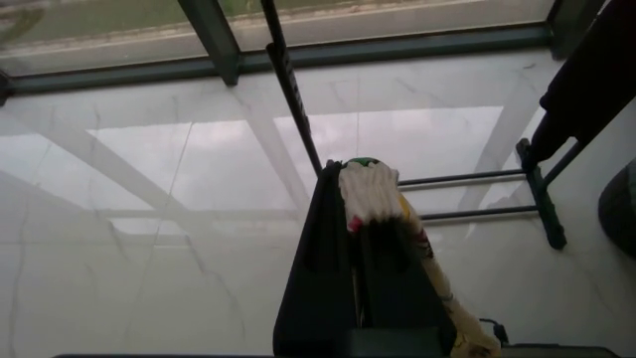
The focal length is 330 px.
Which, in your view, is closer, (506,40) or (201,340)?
(201,340)

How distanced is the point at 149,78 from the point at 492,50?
1572mm

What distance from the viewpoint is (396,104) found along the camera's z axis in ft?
4.358

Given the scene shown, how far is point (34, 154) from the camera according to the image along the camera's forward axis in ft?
5.046

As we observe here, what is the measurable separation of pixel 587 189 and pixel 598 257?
8.97 inches

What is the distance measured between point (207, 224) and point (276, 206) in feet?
0.901

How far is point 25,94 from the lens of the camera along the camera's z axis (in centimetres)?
175.7

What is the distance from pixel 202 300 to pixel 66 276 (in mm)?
581

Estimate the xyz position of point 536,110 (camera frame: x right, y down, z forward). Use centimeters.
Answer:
(82.8, -25.6, 120.7)

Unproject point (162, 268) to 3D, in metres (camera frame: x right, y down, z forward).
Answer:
(-0.558, 0.328, 1.171)

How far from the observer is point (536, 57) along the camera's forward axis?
1313mm

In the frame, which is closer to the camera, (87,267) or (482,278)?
(482,278)

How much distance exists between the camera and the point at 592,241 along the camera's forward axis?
983 mm

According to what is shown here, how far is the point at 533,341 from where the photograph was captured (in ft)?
2.914

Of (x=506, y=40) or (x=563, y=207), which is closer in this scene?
(x=563, y=207)

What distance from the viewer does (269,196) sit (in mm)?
1232

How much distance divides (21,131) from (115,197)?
2.572ft

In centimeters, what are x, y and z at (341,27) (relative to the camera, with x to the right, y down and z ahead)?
(10.9, -65.1, 138.6)

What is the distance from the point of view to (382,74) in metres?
1.411

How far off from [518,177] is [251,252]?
960 mm

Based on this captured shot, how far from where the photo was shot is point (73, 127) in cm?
157.3
